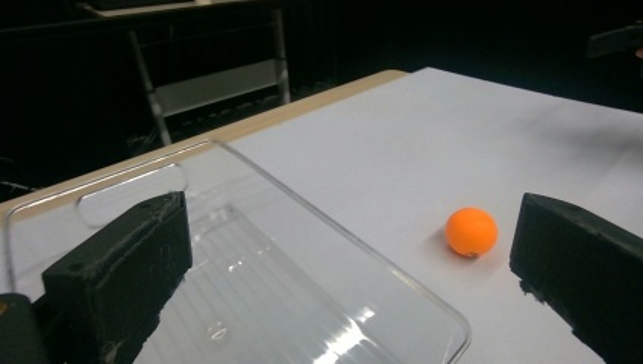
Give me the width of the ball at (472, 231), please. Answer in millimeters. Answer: Approximately 39 mm.
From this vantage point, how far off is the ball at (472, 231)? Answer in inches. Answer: Approximately 10.2 in.
